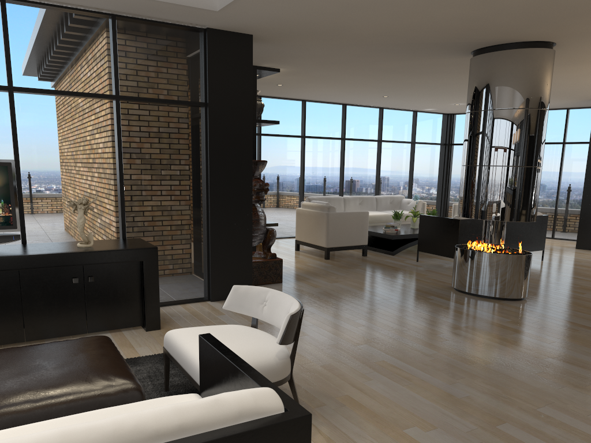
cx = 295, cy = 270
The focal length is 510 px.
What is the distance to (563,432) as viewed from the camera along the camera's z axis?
9.38ft

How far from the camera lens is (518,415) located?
10.0ft

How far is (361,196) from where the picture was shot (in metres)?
10.8

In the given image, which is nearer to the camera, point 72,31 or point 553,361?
point 553,361

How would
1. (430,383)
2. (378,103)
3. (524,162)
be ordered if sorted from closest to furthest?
(430,383) → (524,162) → (378,103)

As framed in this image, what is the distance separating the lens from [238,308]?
130 inches

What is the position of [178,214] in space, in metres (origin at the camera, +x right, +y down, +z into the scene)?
(-1.20, -0.57, 5.20)

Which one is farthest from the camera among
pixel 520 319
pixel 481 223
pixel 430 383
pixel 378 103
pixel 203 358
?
pixel 378 103

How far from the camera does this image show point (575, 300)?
583cm

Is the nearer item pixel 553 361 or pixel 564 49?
pixel 553 361

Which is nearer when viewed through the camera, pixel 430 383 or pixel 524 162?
pixel 430 383

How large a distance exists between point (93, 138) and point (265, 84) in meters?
4.24

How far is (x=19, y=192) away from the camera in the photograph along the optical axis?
14.5 ft

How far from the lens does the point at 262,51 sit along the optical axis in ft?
19.3

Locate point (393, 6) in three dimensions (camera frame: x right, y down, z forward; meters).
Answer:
(0.80, -2.16, 4.17)

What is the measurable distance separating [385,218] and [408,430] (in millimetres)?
7937

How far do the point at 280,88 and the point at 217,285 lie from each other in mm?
4608

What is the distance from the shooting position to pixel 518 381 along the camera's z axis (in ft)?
11.6

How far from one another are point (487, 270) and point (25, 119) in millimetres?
4874

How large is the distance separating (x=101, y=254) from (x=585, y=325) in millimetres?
4459

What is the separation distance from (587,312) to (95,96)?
529 centimetres

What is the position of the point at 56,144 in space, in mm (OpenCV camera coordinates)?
(-2123, -1120, 4533)

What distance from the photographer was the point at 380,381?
3502 millimetres
